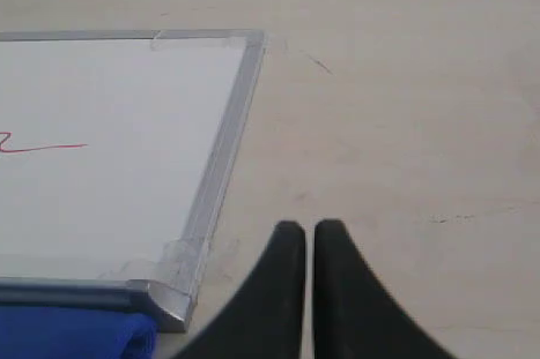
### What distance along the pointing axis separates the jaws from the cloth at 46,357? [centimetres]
10.0 cm

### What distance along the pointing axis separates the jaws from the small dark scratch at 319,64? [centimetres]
37.5 cm

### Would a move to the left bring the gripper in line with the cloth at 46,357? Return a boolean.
true

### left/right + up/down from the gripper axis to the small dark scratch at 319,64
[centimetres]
0.8 cm right and 6.4 cm down

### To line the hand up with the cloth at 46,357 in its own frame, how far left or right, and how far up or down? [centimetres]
11.7 cm left and 12.0 cm down

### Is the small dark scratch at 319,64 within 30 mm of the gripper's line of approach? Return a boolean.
false

